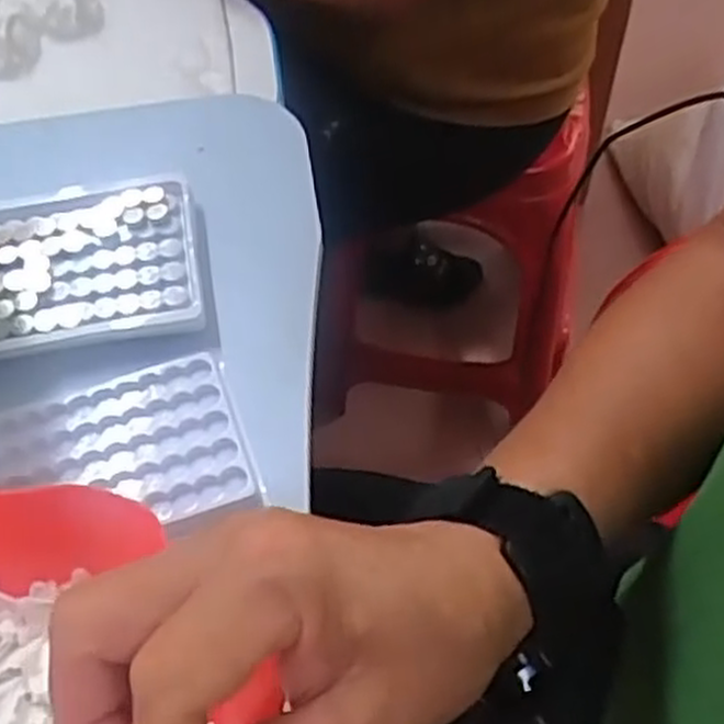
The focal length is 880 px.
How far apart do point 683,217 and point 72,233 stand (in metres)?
1.116

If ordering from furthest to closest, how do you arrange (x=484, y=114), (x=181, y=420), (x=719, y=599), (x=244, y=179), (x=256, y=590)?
(x=484, y=114) > (x=244, y=179) > (x=181, y=420) > (x=719, y=599) > (x=256, y=590)

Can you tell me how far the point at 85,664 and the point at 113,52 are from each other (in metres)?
0.539

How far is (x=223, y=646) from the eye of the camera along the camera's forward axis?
20.0 cm

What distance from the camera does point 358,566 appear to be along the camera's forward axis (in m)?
0.212

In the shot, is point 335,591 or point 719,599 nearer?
point 335,591

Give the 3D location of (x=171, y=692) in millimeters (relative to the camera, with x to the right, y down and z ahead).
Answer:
(-44, 76, 199)

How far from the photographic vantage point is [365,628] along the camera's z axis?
20.7 centimetres

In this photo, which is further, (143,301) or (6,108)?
(6,108)

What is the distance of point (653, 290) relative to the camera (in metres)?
0.346

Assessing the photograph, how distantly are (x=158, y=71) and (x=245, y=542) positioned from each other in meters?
0.508

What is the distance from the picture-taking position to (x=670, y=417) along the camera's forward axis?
298mm

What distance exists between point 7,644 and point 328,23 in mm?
517

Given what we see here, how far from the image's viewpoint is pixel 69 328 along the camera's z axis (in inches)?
16.46

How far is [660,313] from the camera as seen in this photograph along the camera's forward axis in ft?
1.101

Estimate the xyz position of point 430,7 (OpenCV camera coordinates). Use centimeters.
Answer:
(5.2, -27.2, 68.4)

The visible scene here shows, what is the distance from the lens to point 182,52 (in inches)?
25.24

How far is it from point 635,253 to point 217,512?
1.606m

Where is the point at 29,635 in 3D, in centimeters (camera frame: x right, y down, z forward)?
(-12.6, 10.3, 32.4)

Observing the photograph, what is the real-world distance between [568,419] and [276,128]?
0.292m

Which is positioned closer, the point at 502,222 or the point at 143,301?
the point at 143,301

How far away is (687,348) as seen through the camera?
1.035ft

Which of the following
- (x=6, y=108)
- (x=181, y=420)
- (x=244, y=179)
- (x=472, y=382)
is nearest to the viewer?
(x=181, y=420)
